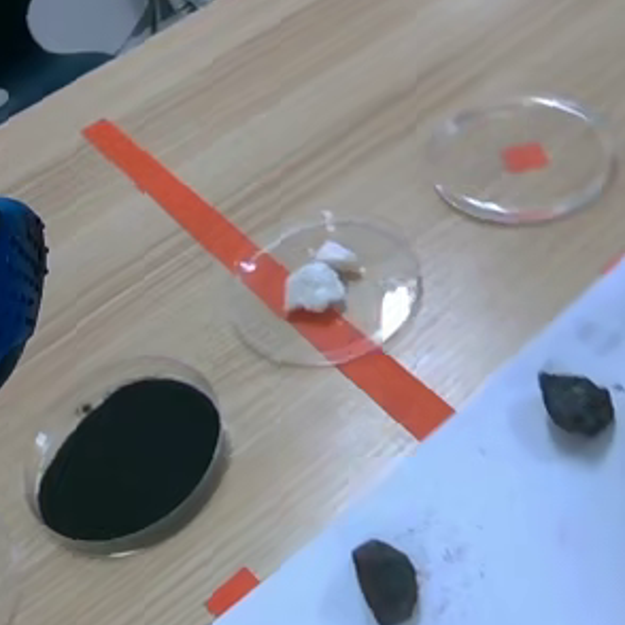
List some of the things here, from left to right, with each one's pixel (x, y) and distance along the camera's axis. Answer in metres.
clear petri dish: [137, 451], 0.352 m
white chunk: [315, 288], 0.381 m
white chunk: [336, 256], 0.395 m
clear petri dish: [383, 300], 0.383 m
clear petri dish: [528, 160], 0.427 m
dark rock: [577, 404], 0.304 m

